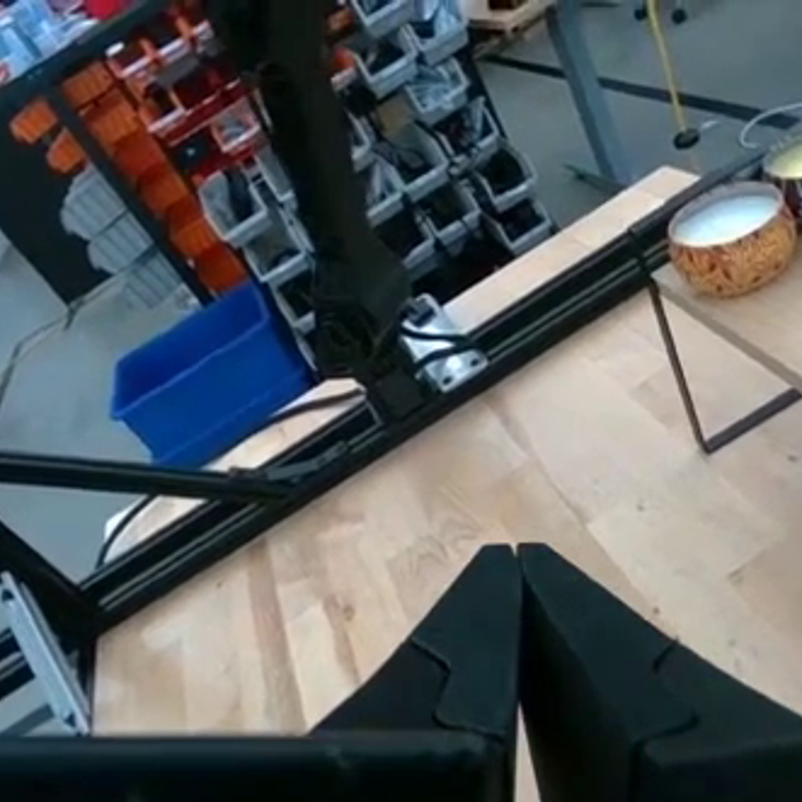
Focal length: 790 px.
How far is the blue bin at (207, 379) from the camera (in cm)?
222.2
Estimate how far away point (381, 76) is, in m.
2.072
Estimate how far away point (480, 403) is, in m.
0.712
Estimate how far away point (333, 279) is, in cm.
62.6
